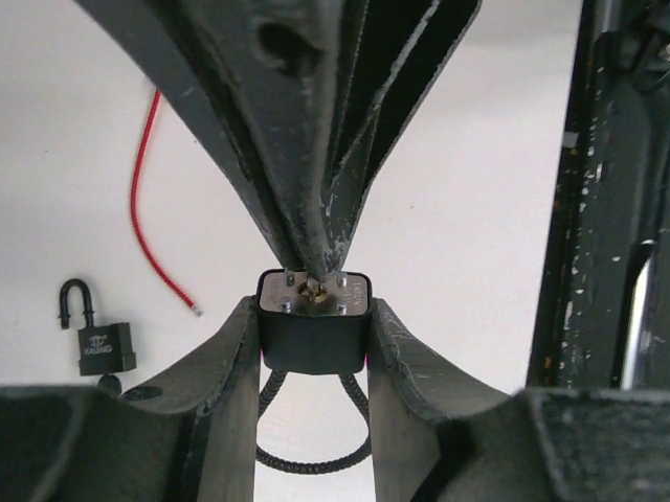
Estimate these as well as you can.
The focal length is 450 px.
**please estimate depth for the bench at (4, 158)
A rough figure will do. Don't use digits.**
forty-eight centimetres

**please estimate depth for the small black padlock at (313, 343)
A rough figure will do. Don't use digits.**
thirteen centimetres

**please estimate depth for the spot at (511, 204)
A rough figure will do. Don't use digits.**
thirty-nine centimetres

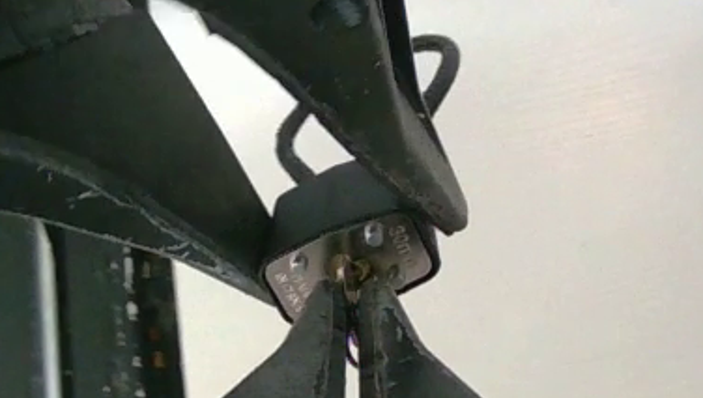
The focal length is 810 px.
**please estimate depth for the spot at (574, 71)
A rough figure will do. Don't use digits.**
forty-eight centimetres

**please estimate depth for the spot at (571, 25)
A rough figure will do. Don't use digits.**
forty-nine centimetres

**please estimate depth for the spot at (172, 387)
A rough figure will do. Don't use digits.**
forty-five centimetres

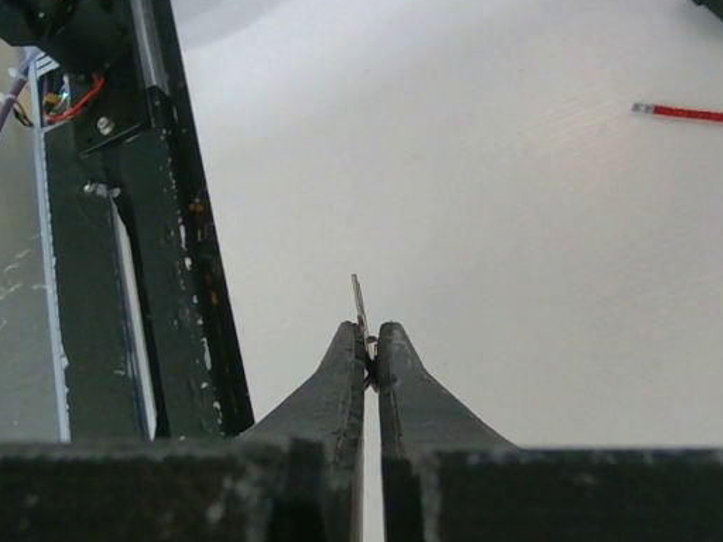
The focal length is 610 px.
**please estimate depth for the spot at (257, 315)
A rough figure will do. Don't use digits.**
forty-three centimetres

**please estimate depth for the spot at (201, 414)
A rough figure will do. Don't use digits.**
forty-two centimetres

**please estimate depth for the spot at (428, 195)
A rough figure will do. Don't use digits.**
forty-two centimetres

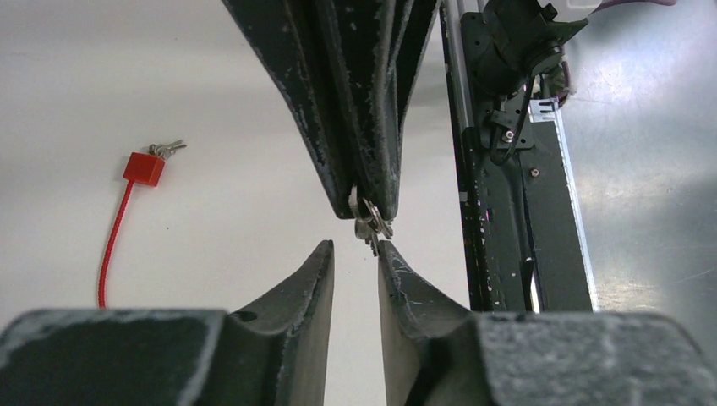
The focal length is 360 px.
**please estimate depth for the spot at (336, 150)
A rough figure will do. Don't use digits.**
nine centimetres

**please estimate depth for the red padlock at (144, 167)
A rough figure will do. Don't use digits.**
forty centimetres

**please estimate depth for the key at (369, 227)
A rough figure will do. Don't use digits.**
eleven centimetres

